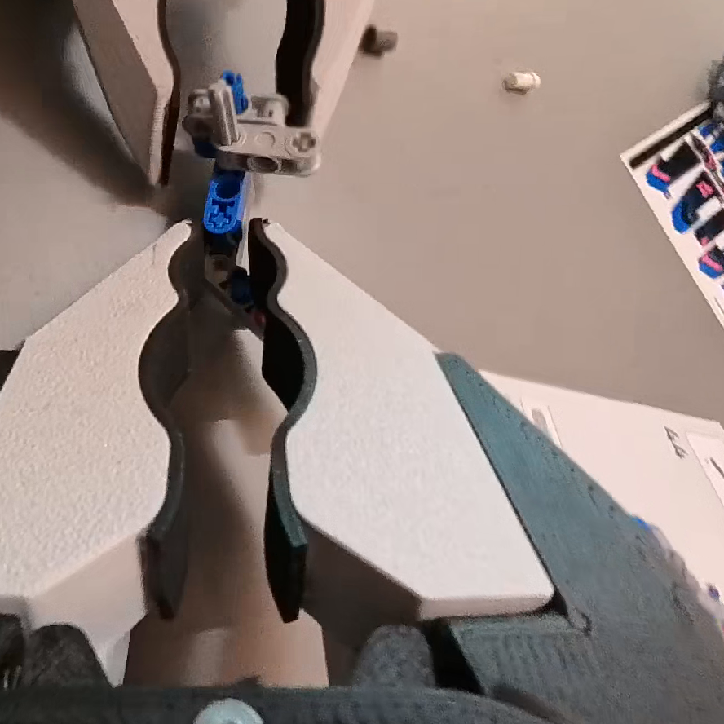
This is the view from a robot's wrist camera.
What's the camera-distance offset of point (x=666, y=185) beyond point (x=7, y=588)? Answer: About 8.2 inches
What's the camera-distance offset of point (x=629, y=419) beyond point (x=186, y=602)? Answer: About 3.4 inches
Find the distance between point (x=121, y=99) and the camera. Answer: About 4.9 inches
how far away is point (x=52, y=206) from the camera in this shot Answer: About 5.2 inches
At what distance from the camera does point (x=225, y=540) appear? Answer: About 5.7 inches
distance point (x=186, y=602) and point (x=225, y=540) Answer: About 0.6 inches
